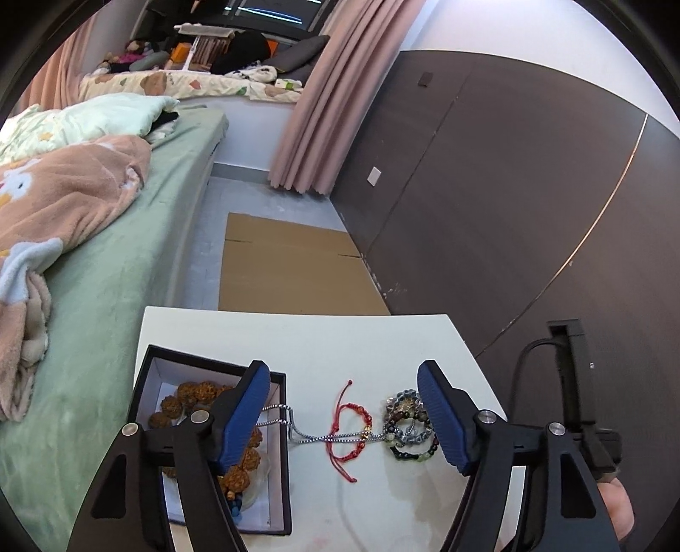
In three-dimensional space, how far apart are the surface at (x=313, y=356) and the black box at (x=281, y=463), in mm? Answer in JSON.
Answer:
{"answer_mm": 143}
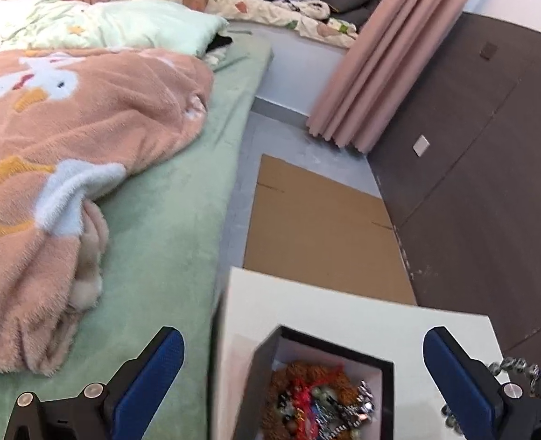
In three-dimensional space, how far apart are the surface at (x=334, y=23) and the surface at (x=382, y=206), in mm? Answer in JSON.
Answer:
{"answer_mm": 1060}
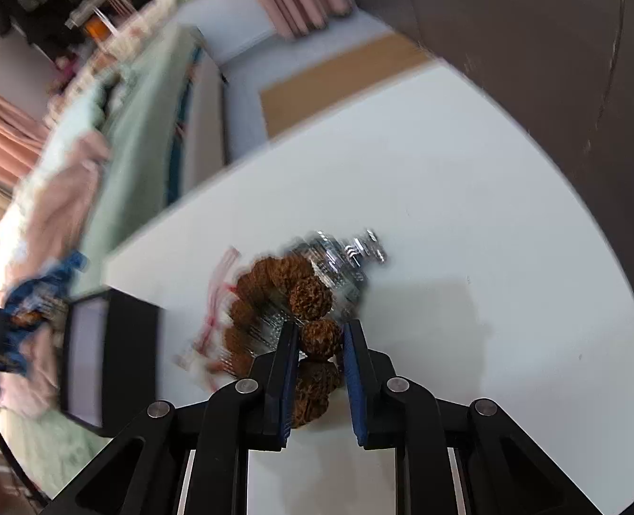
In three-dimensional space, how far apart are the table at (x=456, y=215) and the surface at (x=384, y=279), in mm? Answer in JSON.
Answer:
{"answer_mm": 57}
